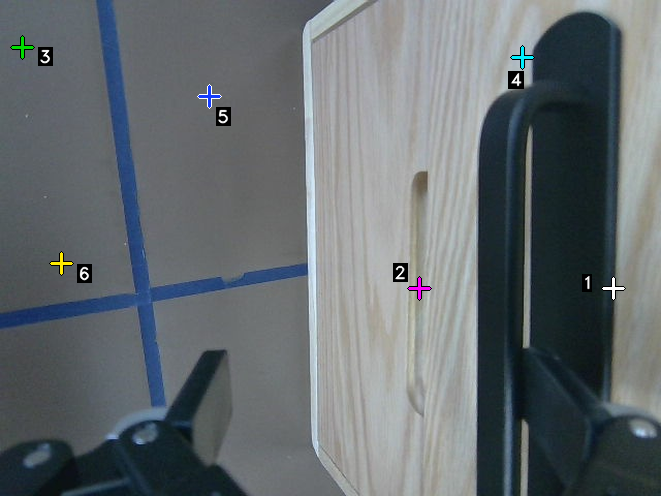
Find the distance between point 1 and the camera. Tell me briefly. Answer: Depth: 14.5 cm.
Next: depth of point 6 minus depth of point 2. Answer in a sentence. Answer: It's 6.2 cm farther away.
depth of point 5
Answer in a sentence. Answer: It's roughly 33.2 cm from the lens.
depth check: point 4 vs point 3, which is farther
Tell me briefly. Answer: Farther: point 3
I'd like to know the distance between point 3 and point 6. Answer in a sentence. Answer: I get 13.1 cm.
